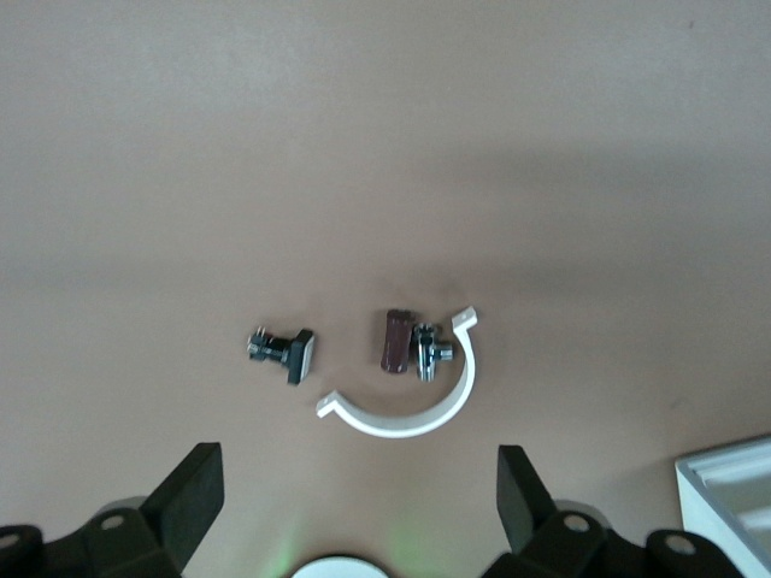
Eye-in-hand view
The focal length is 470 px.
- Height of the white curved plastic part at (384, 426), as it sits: 2 cm
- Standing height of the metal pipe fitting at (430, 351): 2 cm
